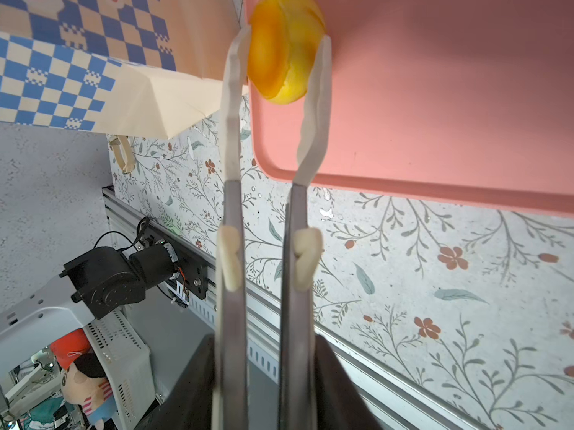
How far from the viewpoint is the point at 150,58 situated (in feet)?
0.52

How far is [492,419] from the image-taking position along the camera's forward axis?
0.709 ft

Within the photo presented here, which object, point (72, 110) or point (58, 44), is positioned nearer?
point (58, 44)

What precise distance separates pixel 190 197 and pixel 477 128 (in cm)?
34.2

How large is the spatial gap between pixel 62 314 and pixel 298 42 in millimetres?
397

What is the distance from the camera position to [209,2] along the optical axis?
21.8 cm

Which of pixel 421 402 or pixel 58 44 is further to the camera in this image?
pixel 421 402

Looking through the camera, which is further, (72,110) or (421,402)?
(421,402)

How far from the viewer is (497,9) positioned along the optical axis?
0.15m

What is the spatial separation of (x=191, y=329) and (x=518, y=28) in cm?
55.2

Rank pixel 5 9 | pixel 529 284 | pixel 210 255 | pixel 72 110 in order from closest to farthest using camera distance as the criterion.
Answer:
pixel 5 9 < pixel 529 284 < pixel 72 110 < pixel 210 255

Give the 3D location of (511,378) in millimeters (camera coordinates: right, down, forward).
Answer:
(158, 108, 201)

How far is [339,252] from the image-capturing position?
0.26 metres

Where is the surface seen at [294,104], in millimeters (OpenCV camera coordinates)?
(6, -97, 237)

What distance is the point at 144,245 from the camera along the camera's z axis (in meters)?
0.49

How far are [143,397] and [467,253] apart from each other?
0.84 m

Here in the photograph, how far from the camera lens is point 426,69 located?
6.90 inches

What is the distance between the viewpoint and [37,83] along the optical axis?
0.559 feet

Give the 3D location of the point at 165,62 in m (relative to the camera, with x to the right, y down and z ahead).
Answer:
(-0.085, -0.101, 0.169)

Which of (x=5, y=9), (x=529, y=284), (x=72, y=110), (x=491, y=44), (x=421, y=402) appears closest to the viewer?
(x=5, y=9)

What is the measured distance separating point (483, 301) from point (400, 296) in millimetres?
56

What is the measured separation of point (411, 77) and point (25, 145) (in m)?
0.68

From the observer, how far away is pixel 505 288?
188 mm
